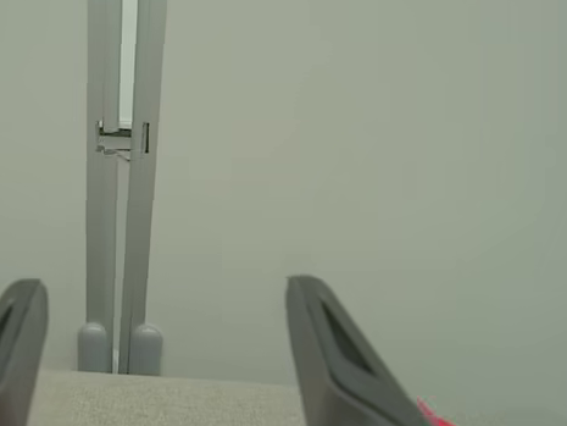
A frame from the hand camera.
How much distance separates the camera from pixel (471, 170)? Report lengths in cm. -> Around 73.0 centimetres.
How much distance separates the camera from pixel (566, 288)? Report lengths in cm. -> Around 78.0 centimetres.
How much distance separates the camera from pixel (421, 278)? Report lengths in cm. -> Around 76.1 centimetres.
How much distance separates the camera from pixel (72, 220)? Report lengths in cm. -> Around 68.5 centimetres.
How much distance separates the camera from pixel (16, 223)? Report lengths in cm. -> Around 67.5 centimetres.
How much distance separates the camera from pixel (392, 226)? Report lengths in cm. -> Around 74.0 centimetres.
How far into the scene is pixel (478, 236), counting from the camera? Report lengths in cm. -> Around 75.2 centimetres.
